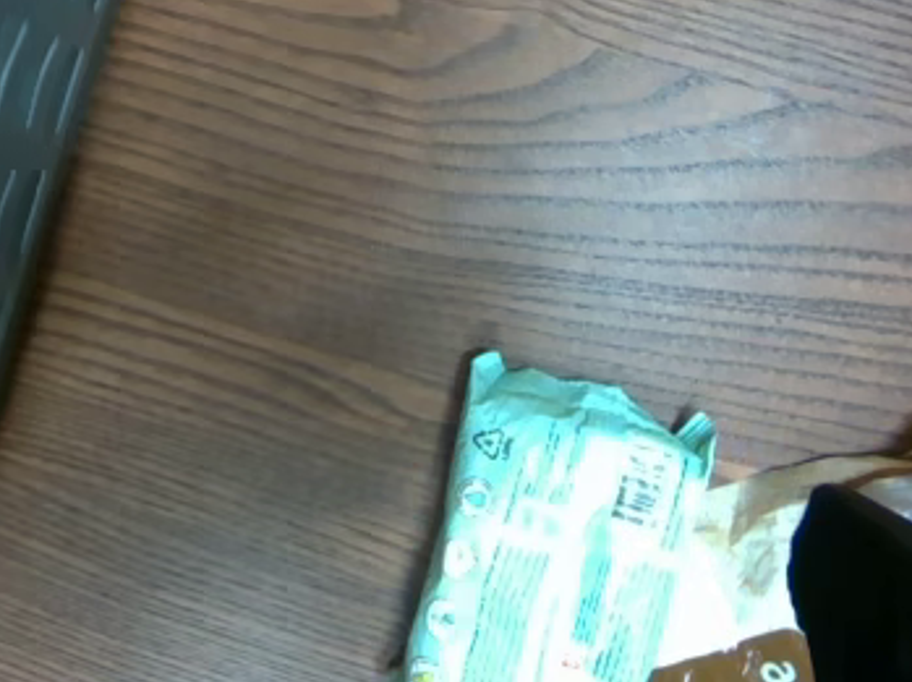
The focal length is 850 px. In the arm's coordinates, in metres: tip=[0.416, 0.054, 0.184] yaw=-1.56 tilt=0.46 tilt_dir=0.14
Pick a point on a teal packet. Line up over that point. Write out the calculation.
Teal packet: pixel (576, 484)
Where the gripper would land: (407, 326)
Gap right in the image: about 0.053 m
Gap up in the image: about -0.046 m
Image right, in the arm's axes = (cos(yaw), sin(yaw)) = (cos(-1.56), sin(-1.56)) = (0.011, -1.000)
Image up, in the arm's axes = (-sin(yaw), cos(yaw)) = (1.000, 0.011)
Move = gap right * image right + gap up * image up = 0.053 * (0.011, -1.000) + (-0.046) * (1.000, 0.011) = (-0.045, -0.054) m
Target = tip + move = (0.416, 0.054) + (-0.045, -0.054) = (0.371, 0.000) m
Length of the move = sqrt((-0.045)^2 + (-0.054)^2) = 0.070 m
Lined up before the move (within 0.02 m)? 0.070 >= 0.02, so no
